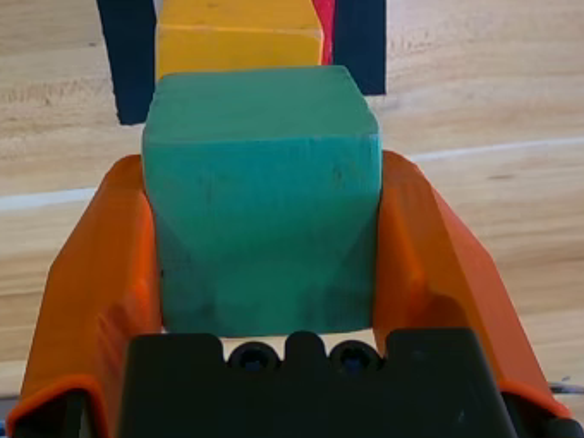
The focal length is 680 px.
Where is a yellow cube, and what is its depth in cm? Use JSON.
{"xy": [212, 26], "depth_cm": 16.1}
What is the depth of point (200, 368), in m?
0.07
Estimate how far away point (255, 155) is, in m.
0.11
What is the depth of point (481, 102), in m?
0.26
